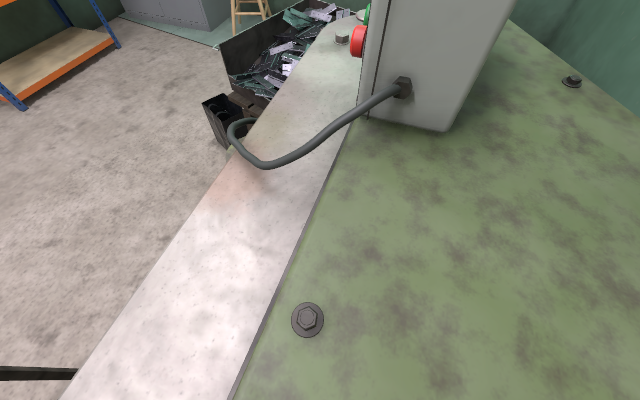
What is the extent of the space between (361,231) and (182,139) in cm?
171.5

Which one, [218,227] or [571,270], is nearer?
[571,270]

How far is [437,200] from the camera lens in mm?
196

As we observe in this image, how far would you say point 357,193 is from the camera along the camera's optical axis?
199 mm

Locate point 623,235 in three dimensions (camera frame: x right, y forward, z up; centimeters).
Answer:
(20.8, 18.0, -2.4)

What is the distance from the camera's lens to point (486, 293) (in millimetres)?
158

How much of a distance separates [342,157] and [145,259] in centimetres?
128.6

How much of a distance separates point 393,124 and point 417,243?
119mm

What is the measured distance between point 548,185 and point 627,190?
0.059 meters

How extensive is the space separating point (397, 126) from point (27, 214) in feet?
6.112

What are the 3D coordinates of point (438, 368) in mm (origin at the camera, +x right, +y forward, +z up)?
(62, 137, -88)

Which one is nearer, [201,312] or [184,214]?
[201,312]

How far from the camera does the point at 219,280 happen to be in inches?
8.32

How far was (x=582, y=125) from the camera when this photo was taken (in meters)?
0.243

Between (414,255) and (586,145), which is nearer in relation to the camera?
(414,255)

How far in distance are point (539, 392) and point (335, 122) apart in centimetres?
19.7

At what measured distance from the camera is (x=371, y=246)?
6.88 inches

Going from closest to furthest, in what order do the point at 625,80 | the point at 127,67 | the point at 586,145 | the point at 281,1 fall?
1. the point at 586,145
2. the point at 625,80
3. the point at 127,67
4. the point at 281,1

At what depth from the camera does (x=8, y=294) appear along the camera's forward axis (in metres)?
1.091

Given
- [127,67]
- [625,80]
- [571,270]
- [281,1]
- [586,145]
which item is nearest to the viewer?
[571,270]

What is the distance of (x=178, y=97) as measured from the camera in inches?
72.41

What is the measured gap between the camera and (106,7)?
2429 millimetres

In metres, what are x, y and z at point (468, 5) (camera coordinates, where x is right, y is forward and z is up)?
(0.089, 0.157, 0.116)
